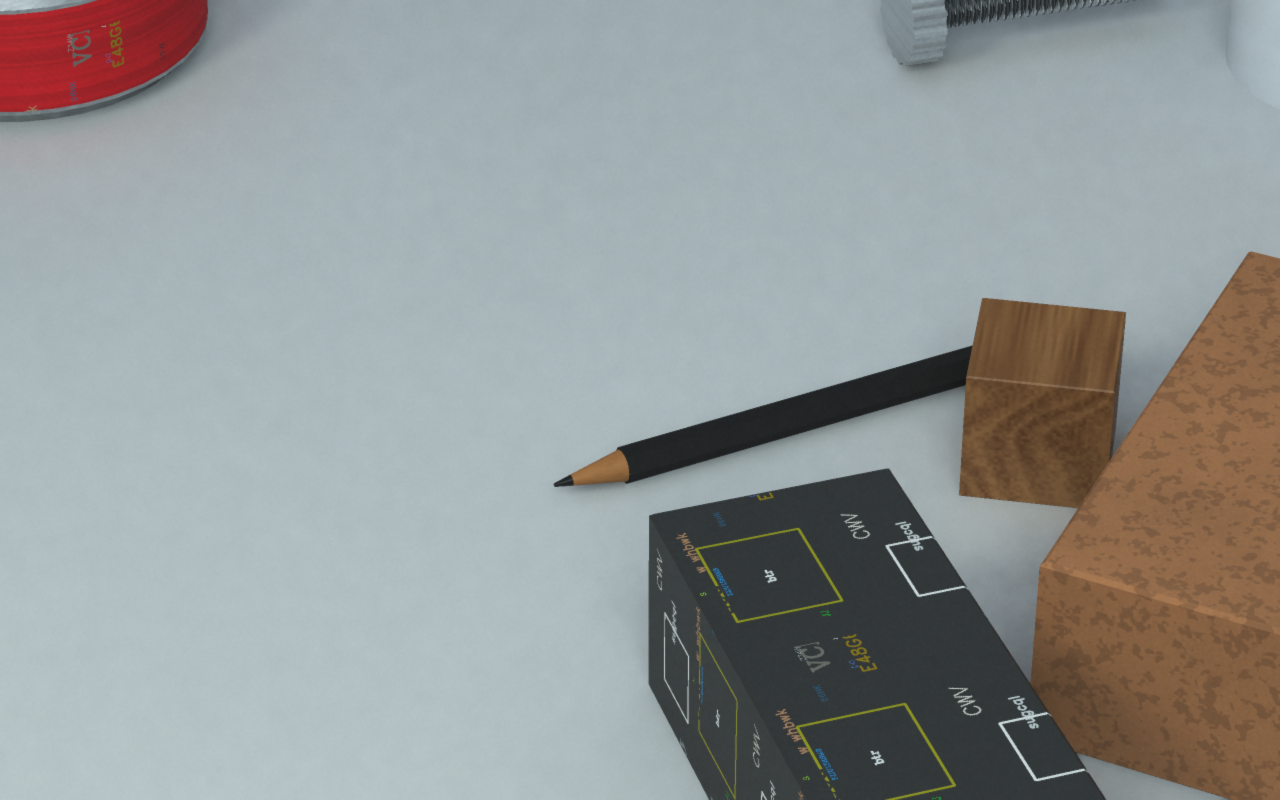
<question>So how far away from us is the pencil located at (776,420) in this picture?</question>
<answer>Roughly 29.2 inches</answer>
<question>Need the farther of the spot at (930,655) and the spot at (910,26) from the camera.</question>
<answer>The spot at (910,26)</answer>
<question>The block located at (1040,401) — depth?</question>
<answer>Roughly 28.2 inches</answer>
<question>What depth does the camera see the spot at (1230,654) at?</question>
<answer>Roughly 25.2 inches</answer>
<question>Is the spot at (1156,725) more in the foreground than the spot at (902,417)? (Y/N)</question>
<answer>Y</answer>
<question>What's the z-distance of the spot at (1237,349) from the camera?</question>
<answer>Roughly 27.6 inches</answer>
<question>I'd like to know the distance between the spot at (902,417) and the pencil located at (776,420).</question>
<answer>Roughly 1.1 inches</answer>
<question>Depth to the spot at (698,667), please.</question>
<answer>Roughly 25.4 inches</answer>
